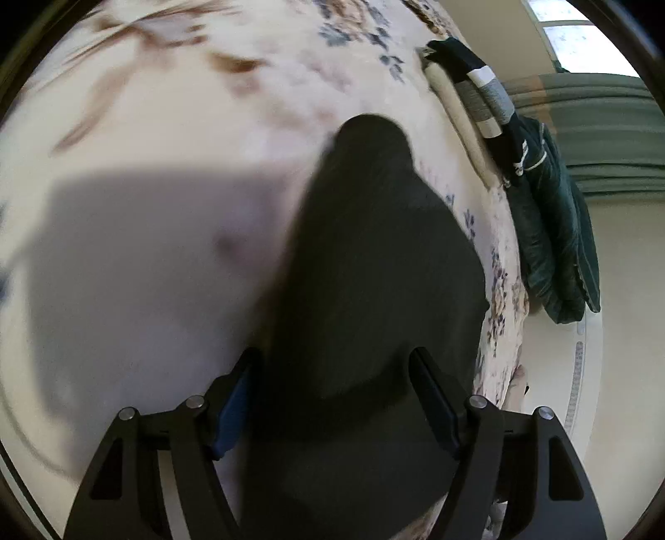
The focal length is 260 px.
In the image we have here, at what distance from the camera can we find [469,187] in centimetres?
32.6

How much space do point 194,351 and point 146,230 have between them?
0.05 m

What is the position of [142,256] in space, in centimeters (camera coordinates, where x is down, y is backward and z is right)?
(-0.9, -6.8, -6.6)

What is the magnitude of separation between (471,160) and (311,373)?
1.401ft

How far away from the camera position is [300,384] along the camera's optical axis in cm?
9.9

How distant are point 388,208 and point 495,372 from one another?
52.1 cm

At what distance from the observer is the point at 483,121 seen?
0.28m

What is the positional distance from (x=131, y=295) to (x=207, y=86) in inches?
3.64

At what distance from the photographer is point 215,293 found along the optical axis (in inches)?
3.45

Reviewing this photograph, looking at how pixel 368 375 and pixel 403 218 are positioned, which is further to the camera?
pixel 403 218

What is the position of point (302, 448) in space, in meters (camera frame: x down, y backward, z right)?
(0.073, -0.095, -0.015)

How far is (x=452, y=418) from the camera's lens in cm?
6.9

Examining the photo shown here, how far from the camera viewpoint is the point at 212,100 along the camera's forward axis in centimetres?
7.9

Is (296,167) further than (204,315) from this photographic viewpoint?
Yes

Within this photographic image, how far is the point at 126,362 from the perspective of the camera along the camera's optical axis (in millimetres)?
62

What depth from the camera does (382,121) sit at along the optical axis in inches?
5.81

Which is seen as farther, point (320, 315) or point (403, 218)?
point (403, 218)

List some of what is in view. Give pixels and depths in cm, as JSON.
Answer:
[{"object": "floral bedspread", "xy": [166, 125], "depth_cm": 6.8}, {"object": "small garment", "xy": [366, 266], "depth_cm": 12.3}]
